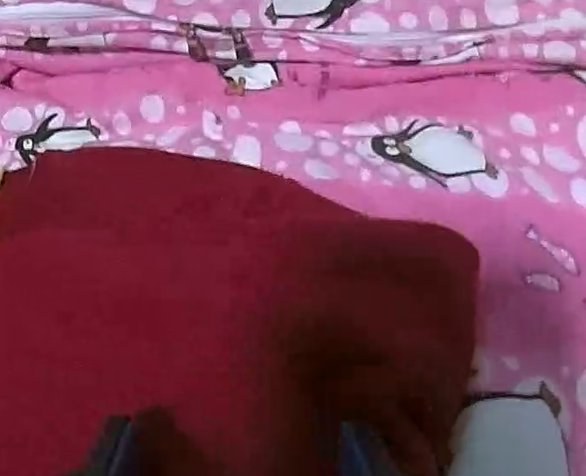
How far is pixel (567, 303) from where the picture was taken? Roughly is fine. Use a full sentence.

The picture puts pixel (567, 303) at a depth of 158 mm.

Of pixel (338, 247) and pixel (156, 86), is the latter farther from the camera? Yes or no?

Yes.

Tell me the distance between pixel (156, 86) and pixel (480, 316). Roughly is fine. Use a full sentence.

The estimated distance from pixel (480, 316) to pixel (156, 86) is 192 mm.

Is pixel (286, 87) nearer to the camera than pixel (369, 223), or the other way round? Use a full sentence.

Between pixel (369, 223) and pixel (286, 87), the one that comes first in depth is pixel (369, 223).

Which object lies further away from the lens, pixel (338, 168) or pixel (480, 316)? Use a full sentence.

Comparing how far pixel (338, 168) and pixel (480, 316) are from the camera, the farther is pixel (338, 168).

What's the length of the vector from pixel (369, 223) to pixel (567, 303)? Roughly is fine. Use a full sentence.

In the real scene, pixel (369, 223) and pixel (567, 303) are separated by 74 mm, point to point.

